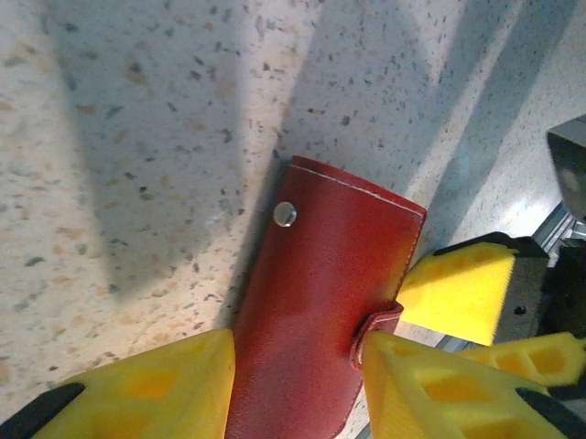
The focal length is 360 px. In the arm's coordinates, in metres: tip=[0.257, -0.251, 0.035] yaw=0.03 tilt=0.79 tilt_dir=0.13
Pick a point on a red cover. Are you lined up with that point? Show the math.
Red cover: at (330, 270)
Going straight down, the gripper lands at: (267, 327)
Error right in the image ≈ 0.018 m
Error up in the image ≈ 0.013 m
Image right, in the arm's axes = (cos(yaw), sin(yaw)) = (cos(0.03), sin(0.03)) = (1.000, 0.030)
Image up, in the arm's axes = (-sin(yaw), cos(yaw)) = (-0.030, 1.000)
Move = error right * image right + error up * image up = 0.018 * (1.000, 0.030) + 0.013 * (-0.030, 1.000) = (0.018, 0.014) m
Target = tip + move = (0.257, -0.251) + (0.018, 0.014) = (0.275, -0.237) m
Distance to move = sqrt(0.018^2 + 0.014^2) = 0.023 m
Lined up (within 0.02 m)? 0.023 >= 0.02, so no
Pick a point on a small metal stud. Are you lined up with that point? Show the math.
Small metal stud: at (284, 214)
Going straight down, the gripper lands at: (267, 327)
Error right in the image ≈ 0.010 m
Error up in the image ≈ 0.031 m
Image right, in the arm's axes = (cos(yaw), sin(yaw)) = (cos(0.03), sin(0.03)) = (1.000, 0.030)
Image up, in the arm's axes = (-sin(yaw), cos(yaw)) = (-0.030, 1.000)
Move = error right * image right + error up * image up = 0.010 * (1.000, 0.030) + 0.031 * (-0.030, 1.000) = (0.009, 0.031) m
Target = tip + move = (0.257, -0.251) + (0.009, 0.031) = (0.266, -0.220) m
Distance to move = sqrt(0.009^2 + 0.031^2) = 0.032 m
Lined up (within 0.02 m)? 0.032 >= 0.02, so no
